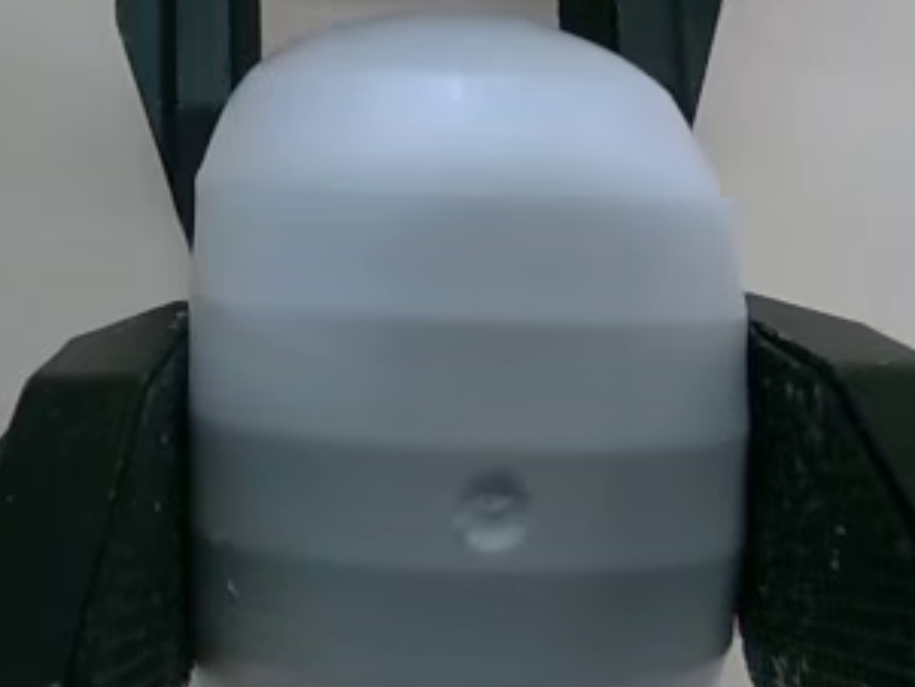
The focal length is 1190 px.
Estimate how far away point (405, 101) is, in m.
0.083
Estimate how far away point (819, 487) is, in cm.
7.4
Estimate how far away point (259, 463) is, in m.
0.081
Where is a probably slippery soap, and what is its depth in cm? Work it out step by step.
Location: (469, 299)
Opposite edges: (196, 436), (743, 436)
Span in pixels = 743 − 196 = 547 px
True span ≈ 3.9 cm
Distance from the camera = focal length × true span / span in pixels = 1190 × 3.9 / 547 = 8.5 cm
